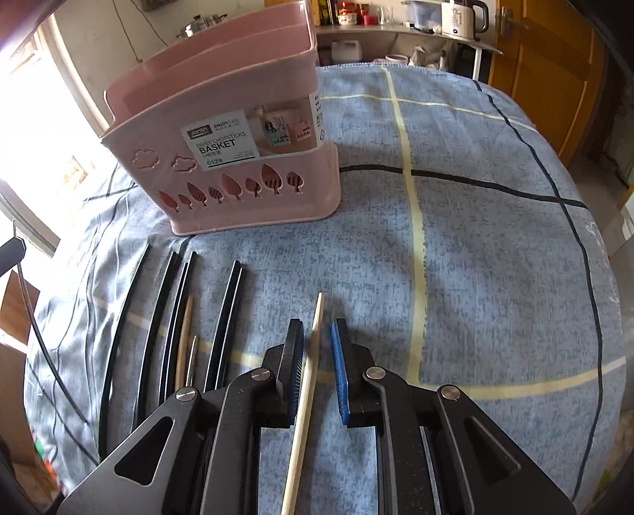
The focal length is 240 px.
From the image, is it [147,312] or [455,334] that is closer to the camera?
[455,334]

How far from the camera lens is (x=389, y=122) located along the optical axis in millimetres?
212

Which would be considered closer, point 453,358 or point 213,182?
point 453,358

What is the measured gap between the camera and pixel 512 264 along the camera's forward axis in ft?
0.397

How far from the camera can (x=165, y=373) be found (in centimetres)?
12.7

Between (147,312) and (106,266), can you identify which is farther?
(106,266)

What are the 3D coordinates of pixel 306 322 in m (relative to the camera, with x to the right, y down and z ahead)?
(-0.005, 0.031, 0.131)

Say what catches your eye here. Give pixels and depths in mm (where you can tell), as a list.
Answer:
- chopsticks (222, 316): 140 mm
- pale chopstick (304, 396)

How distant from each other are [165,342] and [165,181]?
110mm

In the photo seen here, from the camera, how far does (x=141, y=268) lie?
171 mm

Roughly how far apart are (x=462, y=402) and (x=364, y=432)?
5.8 cm

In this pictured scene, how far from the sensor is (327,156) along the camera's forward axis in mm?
138

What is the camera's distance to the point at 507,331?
10.4 centimetres

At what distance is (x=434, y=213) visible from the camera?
0.150 m

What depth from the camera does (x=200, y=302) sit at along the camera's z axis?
5.83 inches

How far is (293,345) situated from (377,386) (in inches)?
1.60

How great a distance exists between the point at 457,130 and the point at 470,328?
0.675ft

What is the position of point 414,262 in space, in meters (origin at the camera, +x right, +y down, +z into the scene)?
(0.058, -0.002, 0.135)
